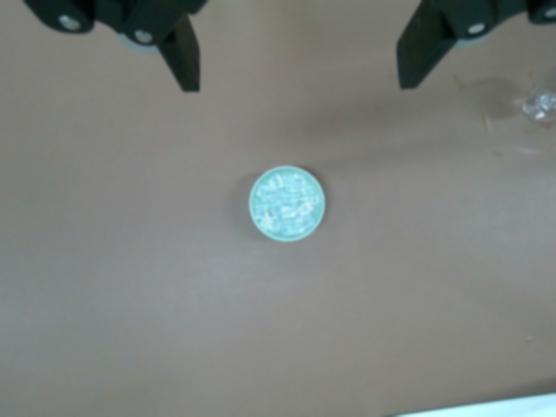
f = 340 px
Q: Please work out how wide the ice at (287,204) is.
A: 114mm.
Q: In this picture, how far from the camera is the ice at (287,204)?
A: 618mm.
